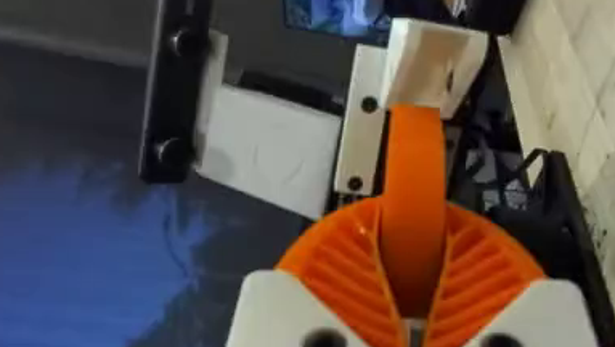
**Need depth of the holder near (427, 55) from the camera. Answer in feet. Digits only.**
0.8

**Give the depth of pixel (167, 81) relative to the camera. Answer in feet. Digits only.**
1.2

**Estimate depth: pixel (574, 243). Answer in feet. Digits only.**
1.4

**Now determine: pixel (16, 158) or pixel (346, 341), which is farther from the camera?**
pixel (16, 158)

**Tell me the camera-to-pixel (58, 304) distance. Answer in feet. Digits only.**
8.0

